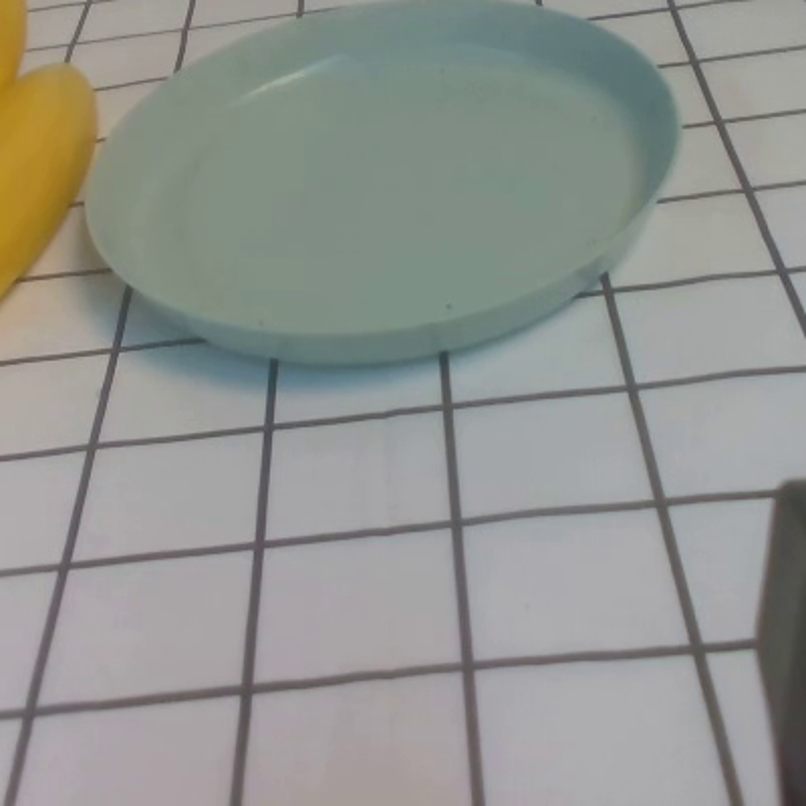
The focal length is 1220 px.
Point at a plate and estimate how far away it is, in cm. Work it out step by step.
Pixel: (381, 182)
Edge pixels: (92, 235), (677, 129)
Span in pixels = √((677 - 92)² + (235 - 129)²) = 595 px
True span ≈ 18.4 cm
Depth = focal length · true span / span in pixels = 1220 · 18.4 / 595 = 37.7 cm
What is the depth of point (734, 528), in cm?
28.2
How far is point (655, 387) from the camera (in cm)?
31.9
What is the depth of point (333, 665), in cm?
26.7
